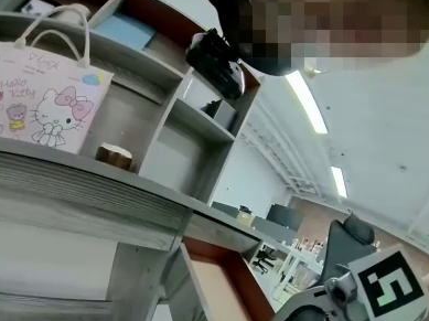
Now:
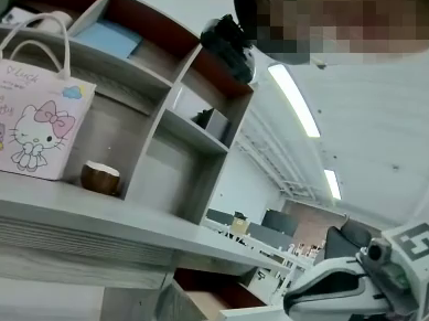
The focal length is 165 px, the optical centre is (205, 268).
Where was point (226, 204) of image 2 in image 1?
[232, 198]
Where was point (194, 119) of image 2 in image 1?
[203, 109]
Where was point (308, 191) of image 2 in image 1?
[314, 188]
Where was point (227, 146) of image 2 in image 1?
[234, 135]
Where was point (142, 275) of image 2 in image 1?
[154, 235]
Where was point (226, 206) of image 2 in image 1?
[232, 200]
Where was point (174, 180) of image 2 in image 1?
[183, 166]
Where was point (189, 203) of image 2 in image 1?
[196, 189]
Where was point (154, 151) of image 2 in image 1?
[165, 138]
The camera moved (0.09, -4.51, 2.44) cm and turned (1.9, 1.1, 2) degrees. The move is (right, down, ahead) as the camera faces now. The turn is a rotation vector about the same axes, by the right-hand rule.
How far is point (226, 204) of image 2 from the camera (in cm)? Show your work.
Same point in image 1: (232, 198)
Lens distortion: small
With the camera's turn undone = (232, 198) rotated by (-1.9, -1.1, -2) degrees = (226, 204)
Disparity in x = 226 - 226 = 0 px, too small to triangulate
Depth: about 380.8 cm
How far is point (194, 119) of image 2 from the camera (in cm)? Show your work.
Same point in image 1: (203, 109)
Lens distortion: too large to triangulate
Depth: about 48.1 cm
